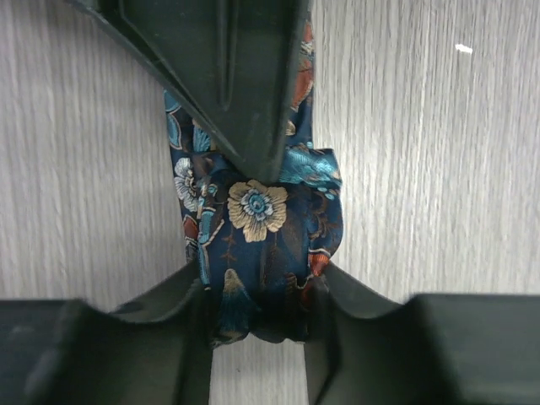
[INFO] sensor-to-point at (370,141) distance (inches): 6.2
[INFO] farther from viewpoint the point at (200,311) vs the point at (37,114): point at (37,114)
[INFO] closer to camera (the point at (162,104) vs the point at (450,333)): point at (450,333)
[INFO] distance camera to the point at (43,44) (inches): 5.5
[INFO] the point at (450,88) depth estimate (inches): 6.2
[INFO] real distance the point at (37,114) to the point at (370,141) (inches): 5.9
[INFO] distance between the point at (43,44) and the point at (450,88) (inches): 7.2
